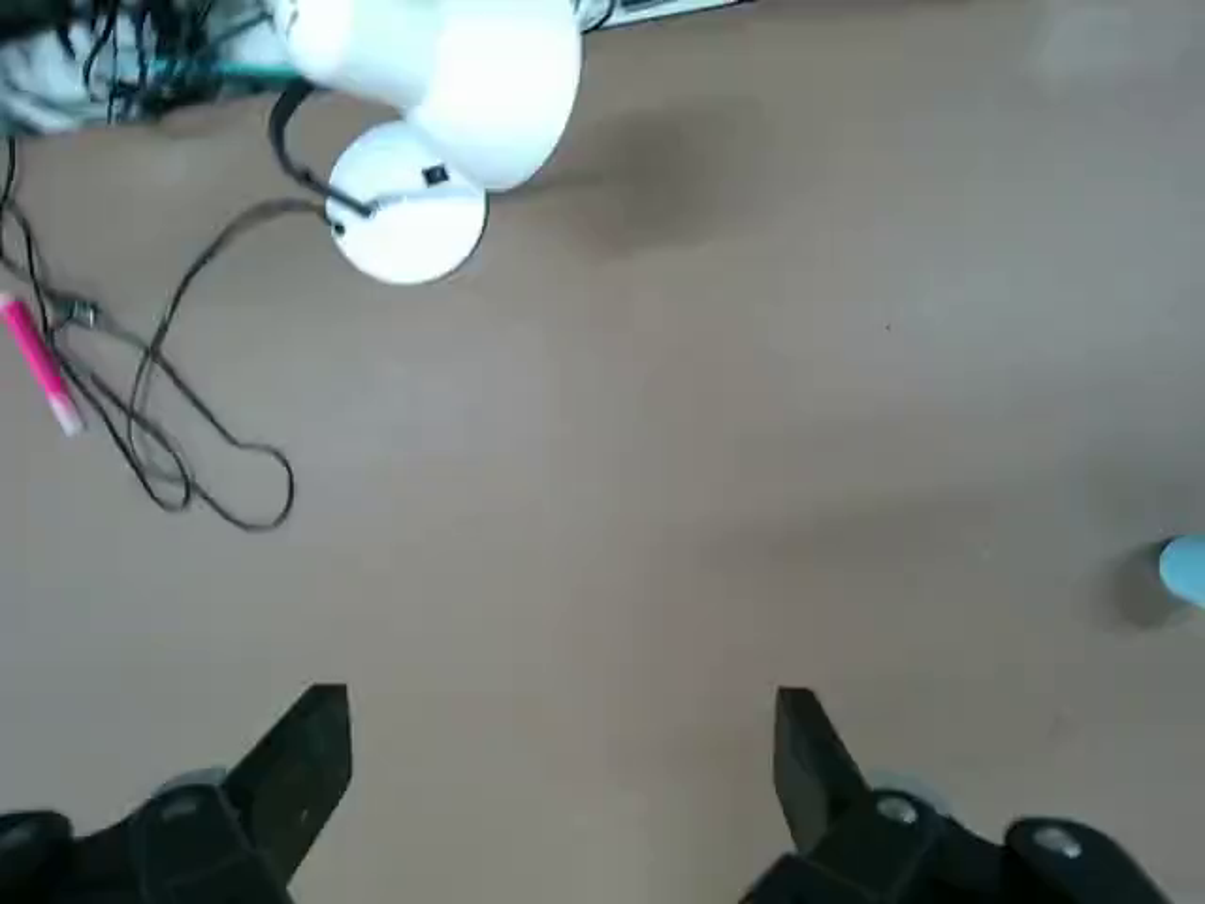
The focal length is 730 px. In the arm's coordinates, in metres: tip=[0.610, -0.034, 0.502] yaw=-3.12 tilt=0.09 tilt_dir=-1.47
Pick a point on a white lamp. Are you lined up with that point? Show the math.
White lamp: pixel (479, 74)
Where the gripper would land: (610, 500)
Gap right in the picture ≈ -0.055 m
Gap up in the picture ≈ 0.229 m
Picture right, in the arm's axes = (cos(yaw), sin(yaw)) = (cos(-3.12), sin(-3.12)) = (-1.000, -0.022)
Picture up, in the arm's axes = (-sin(yaw), cos(yaw)) = (0.022, -1.000)
Move = gap right · picture right + gap up · picture up = -0.055 · (-1.000, -0.022) + 0.229 · (0.022, -1.000) = (0.060, -0.228) m
New position = tip + move = (0.610, -0.034) + (0.060, -0.228) = (0.670, -0.262) m
Distance to move = √(0.060² + (-0.228)²) = 0.236 m
Lined up (within 0.02 m)? 0.236 ≥ 0.02, so no
